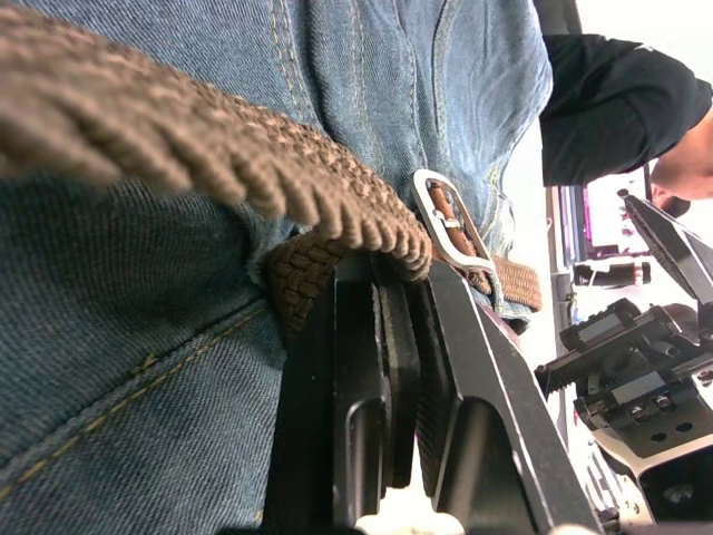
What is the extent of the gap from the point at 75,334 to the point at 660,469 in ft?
0.626

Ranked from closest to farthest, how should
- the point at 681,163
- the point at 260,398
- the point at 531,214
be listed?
1. the point at 260,398
2. the point at 531,214
3. the point at 681,163

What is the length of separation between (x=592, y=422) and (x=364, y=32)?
173 millimetres

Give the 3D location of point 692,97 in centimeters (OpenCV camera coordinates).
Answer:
(64.3, -31.9, 81.8)

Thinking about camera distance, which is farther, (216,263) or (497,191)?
(497,191)

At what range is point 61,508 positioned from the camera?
0.072 m

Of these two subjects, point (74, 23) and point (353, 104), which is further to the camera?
point (353, 104)

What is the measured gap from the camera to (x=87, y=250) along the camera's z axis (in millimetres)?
78

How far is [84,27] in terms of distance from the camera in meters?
0.083

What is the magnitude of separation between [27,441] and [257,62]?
0.102 m

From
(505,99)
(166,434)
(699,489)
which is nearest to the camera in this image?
(166,434)

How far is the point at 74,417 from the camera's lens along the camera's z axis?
7.6cm

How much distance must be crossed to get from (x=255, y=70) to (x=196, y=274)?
0.061 metres

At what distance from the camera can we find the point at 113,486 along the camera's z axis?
7.9 centimetres

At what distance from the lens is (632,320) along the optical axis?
178 millimetres

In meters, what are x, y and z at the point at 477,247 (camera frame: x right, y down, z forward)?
(0.051, -0.008, 0.182)

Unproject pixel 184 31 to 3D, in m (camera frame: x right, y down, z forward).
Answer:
(-0.040, -0.055, 0.102)

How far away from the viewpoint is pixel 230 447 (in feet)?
0.333

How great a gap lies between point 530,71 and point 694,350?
0.234m

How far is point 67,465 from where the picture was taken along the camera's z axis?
0.240ft

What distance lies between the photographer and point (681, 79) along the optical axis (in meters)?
0.809

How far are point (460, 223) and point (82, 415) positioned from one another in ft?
0.481
